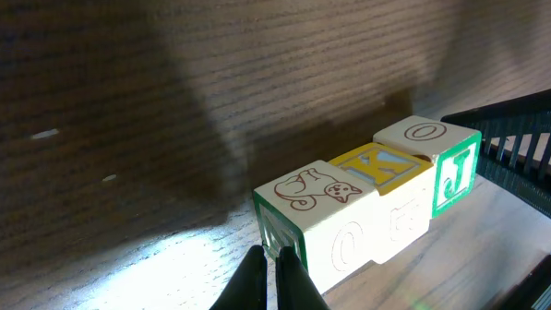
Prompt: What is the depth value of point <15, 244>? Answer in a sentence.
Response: Point <15, 244> lies at roughly 73 millimetres from the camera.

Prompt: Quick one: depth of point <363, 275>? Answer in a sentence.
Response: Seen from the camera, point <363, 275> lies at a depth of 165 millimetres.

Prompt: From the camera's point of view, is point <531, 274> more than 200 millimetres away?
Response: yes

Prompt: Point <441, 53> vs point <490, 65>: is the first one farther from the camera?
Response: no

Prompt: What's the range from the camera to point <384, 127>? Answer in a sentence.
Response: Looking through the camera, point <384, 127> is about 136 millimetres away.

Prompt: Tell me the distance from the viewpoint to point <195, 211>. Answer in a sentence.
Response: The range from the camera to point <195, 211> is 97 millimetres.

